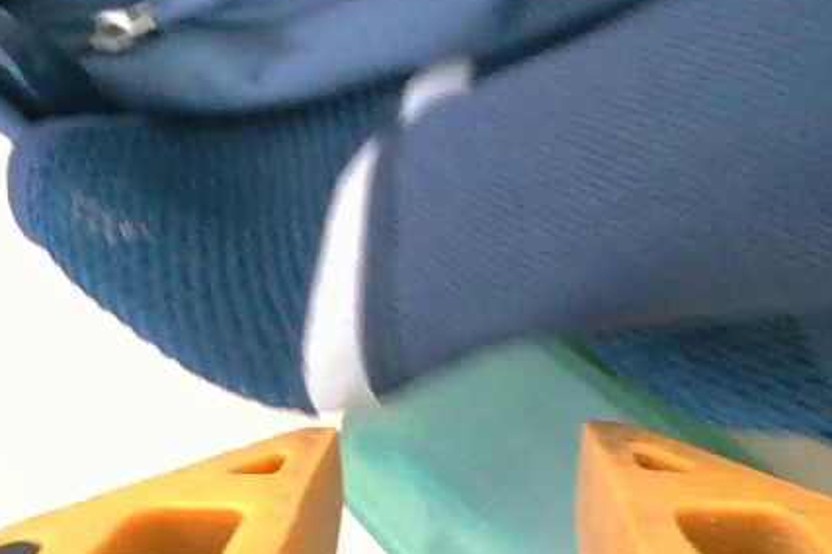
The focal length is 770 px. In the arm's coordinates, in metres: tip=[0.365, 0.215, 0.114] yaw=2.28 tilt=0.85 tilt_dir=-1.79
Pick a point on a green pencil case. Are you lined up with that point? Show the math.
Green pencil case: at (481, 502)
Spot straight below the gripper: (681, 406)
Gap right in the image: about -0.046 m
Gap up in the image: about -0.023 m
Image right, in the arm's axes = (cos(yaw), sin(yaw)) = (cos(2.28), sin(2.28)) = (-0.651, 0.759)
Image up, in the arm's axes = (-sin(yaw), cos(yaw)) = (-0.759, -0.651)
Move = gap right * image right + gap up * image up = -0.046 * (-0.651, 0.759) + (-0.023) * (-0.759, -0.651) = (0.047, -0.020) m
Goal = tip + move = (0.365, 0.215) + (0.047, -0.020) = (0.412, 0.195) m
Distance to move = sqrt(0.047^2 + (-0.020)^2) = 0.051 m
Lined up (within 0.02 m)? 0.051 >= 0.02, so no
